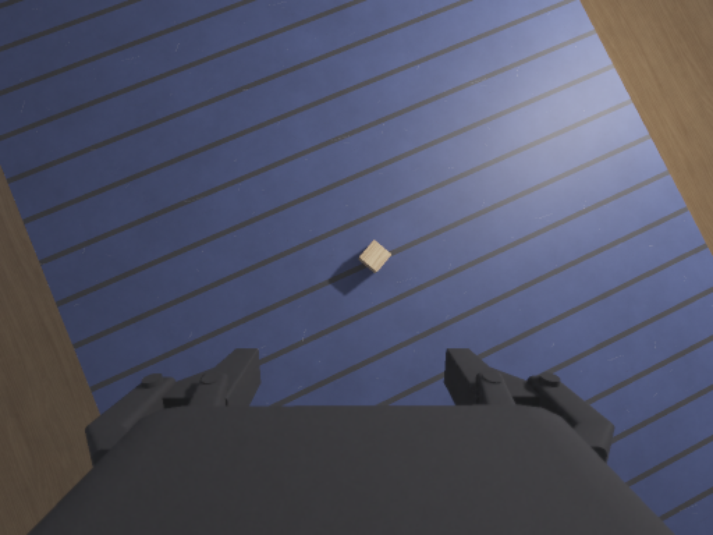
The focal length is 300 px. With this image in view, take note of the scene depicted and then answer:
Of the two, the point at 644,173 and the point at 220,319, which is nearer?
the point at 220,319

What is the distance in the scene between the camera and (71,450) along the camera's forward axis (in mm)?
893

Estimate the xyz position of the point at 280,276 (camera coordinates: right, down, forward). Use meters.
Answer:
(-0.087, 0.010, 0.342)

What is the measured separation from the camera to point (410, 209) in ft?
1.165

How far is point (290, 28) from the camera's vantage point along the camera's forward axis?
1.197 ft

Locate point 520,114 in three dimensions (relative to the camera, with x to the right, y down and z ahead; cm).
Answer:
(20.2, -18.8, 37.0)

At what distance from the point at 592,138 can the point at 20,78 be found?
68.4 centimetres

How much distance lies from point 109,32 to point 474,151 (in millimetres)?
456

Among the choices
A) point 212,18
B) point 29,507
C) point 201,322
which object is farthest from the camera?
point 29,507

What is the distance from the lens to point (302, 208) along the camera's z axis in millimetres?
349

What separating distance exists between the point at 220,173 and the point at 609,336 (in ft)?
1.625

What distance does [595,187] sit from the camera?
0.368 metres

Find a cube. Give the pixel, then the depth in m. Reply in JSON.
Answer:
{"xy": [375, 257], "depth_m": 0.324}

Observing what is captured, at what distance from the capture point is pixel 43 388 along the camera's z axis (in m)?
0.903

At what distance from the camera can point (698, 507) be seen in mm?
344

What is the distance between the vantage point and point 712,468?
0.348 meters

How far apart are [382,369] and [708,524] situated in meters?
0.415

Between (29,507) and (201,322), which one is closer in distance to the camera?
(201,322)
